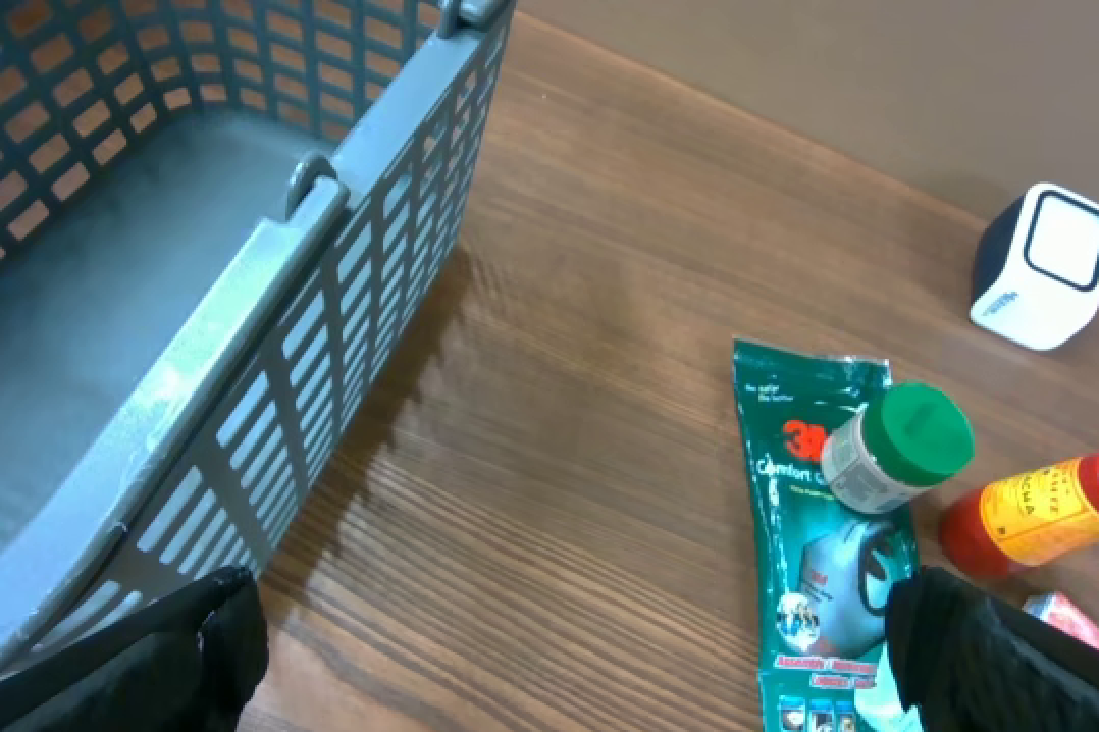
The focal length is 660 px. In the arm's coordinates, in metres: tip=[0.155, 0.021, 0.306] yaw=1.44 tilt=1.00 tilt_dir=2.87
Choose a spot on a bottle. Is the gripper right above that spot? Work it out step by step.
Bottle: pixel (1057, 508)
Going straight down, the gripper lands at: (453, 712)
Offset right in the image ≈ 0.348 m
Offset up in the image ≈ 0.112 m
Image right, in the arm's axes = (cos(yaw), sin(yaw)) = (cos(1.44), sin(1.44)) = (0.130, 0.991)
Image up, in the arm's axes = (-sin(yaw), cos(yaw)) = (-0.991, 0.130)
Move = offset right × image right + offset up × image up = 0.348 × (0.130, 0.991) + 0.112 × (-0.991, 0.130) = (-0.066, 0.359) m
Goal = tip + move = (0.155, 0.021) + (-0.066, 0.359) = (0.089, 0.380) m
Distance to move = √((-0.066)² + 0.359²) = 0.365 m
Lined up (within 0.02 m)? 0.365 ≥ 0.02, so no
